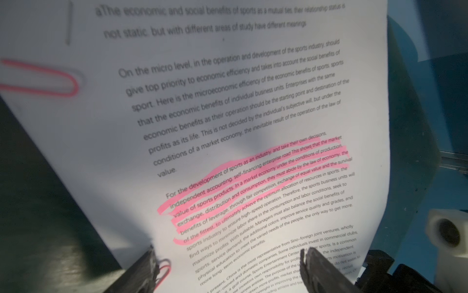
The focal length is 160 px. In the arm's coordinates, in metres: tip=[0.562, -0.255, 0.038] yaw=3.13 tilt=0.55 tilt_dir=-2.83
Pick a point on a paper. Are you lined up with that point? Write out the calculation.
Paper: at (215, 150)
Spot straight below the gripper: (215, 230)
Gap right in the picture ≈ 0.001 m
Gap up in the picture ≈ 0.053 m
Picture right, in the arm's axes = (cos(yaw), sin(yaw)) = (cos(3.13), sin(3.13)) = (-1.000, 0.012)
Picture up, in the arm's axes = (-sin(yaw), cos(yaw)) = (-0.012, -1.000)
Move = gap right × picture right + gap up × picture up = 0.001 × (-1.000, 0.012) + 0.053 × (-0.012, -1.000) = (-0.002, -0.053) m
Goal = tip + move = (0.562, -0.255) + (-0.002, -0.053) = (0.560, -0.308) m
Length of the move = √((-0.002)² + (-0.053)²) = 0.053 m
Lined up (within 0.02 m)? 0.053 ≥ 0.02, so no
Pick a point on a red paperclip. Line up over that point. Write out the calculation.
Red paperclip: at (44, 70)
Spot straight below the gripper: (215, 230)
Gap right in the picture ≈ -0.062 m
Gap up in the picture ≈ 0.088 m
Picture right, in the arm's axes = (cos(yaw), sin(yaw)) = (cos(3.13), sin(3.13)) = (-1.000, 0.012)
Picture up, in the arm's axes = (-sin(yaw), cos(yaw)) = (-0.012, -1.000)
Move = gap right × picture right + gap up × picture up = -0.062 × (-1.000, 0.012) + 0.088 × (-0.012, -1.000) = (0.061, -0.089) m
Goal = tip + move = (0.562, -0.255) + (0.061, -0.089) = (0.623, -0.344) m
Length of the move = √(0.061² + (-0.089)²) = 0.108 m
Lined up before the move (within 0.02 m)? 0.108 ≥ 0.02, so no
